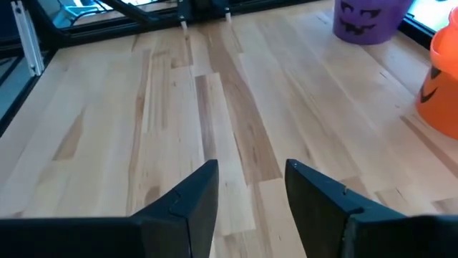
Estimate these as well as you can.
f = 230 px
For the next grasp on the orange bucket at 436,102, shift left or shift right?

right

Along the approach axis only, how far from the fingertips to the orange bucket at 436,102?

0.174 m

